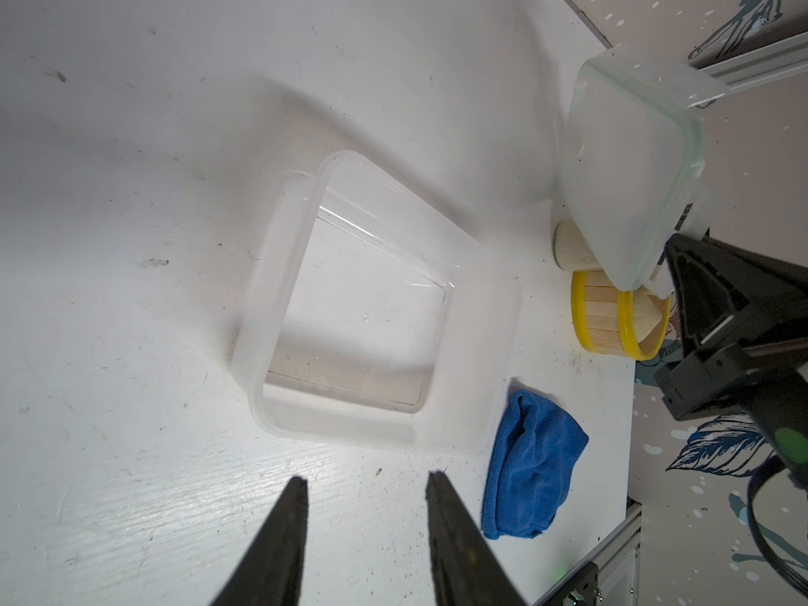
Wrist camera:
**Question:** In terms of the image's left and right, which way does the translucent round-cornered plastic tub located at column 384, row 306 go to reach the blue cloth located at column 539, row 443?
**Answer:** Right

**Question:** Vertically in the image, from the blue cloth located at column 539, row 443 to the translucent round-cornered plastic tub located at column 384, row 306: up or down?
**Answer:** Up

